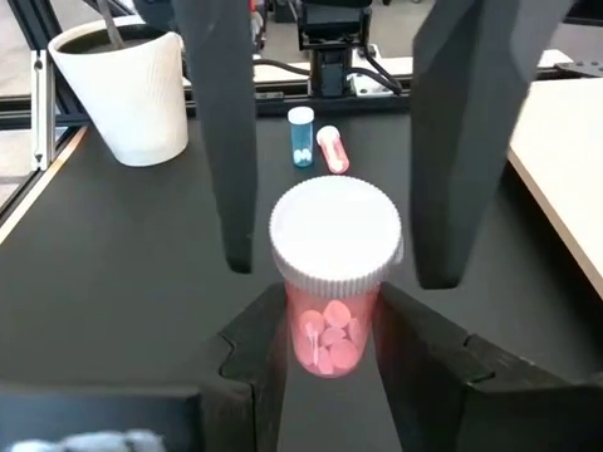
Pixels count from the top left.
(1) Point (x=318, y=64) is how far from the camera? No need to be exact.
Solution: 21 inches
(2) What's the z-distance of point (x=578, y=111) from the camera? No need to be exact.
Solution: 17 inches
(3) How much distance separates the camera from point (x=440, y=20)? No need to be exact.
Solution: 4 inches
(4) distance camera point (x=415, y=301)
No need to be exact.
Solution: 4 inches
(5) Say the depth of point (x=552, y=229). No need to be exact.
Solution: 15 inches
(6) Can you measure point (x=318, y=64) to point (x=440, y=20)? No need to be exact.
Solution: 19 inches
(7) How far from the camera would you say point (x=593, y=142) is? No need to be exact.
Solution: 15 inches
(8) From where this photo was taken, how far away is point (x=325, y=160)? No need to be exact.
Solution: 19 inches
